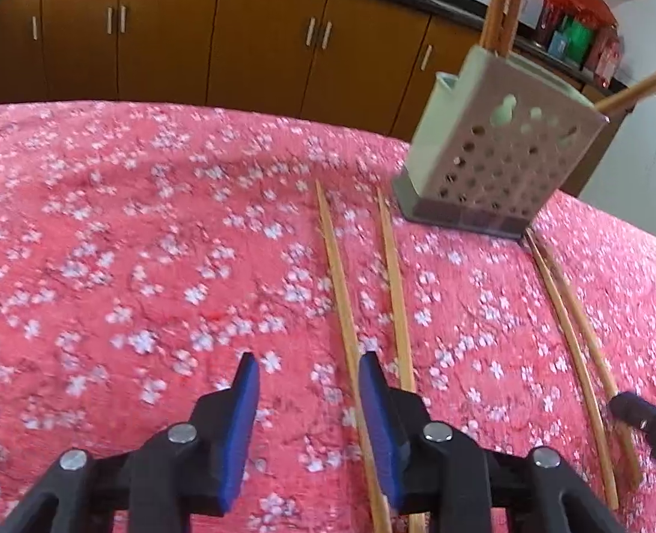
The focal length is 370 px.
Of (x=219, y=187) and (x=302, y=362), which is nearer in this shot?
(x=302, y=362)

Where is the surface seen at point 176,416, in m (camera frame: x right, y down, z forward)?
(-0.065, 0.065, 0.141)

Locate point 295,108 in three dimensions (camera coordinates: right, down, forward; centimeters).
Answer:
(-12.4, -62.5, 136.3)

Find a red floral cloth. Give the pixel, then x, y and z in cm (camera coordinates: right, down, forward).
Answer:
[72, 255], at (-14.9, -0.8, 18.0)

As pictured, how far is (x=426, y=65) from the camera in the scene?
4.070 feet

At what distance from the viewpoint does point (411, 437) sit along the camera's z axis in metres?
0.079

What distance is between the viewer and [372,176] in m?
0.311

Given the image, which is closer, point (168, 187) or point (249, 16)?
point (168, 187)

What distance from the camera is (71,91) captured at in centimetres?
115.4

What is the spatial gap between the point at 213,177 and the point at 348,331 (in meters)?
0.151

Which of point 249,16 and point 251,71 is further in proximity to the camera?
point 251,71

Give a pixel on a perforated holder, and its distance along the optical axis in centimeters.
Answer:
(493, 152), 23.8 centimeters

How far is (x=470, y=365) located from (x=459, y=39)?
1389 mm

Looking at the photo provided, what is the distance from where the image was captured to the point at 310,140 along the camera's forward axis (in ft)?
1.072

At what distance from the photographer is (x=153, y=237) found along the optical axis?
0.205 m

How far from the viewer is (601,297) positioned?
292 millimetres

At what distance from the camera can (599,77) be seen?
1282 millimetres

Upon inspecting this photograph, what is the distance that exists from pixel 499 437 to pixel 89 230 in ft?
0.884

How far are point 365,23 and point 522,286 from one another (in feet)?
4.031
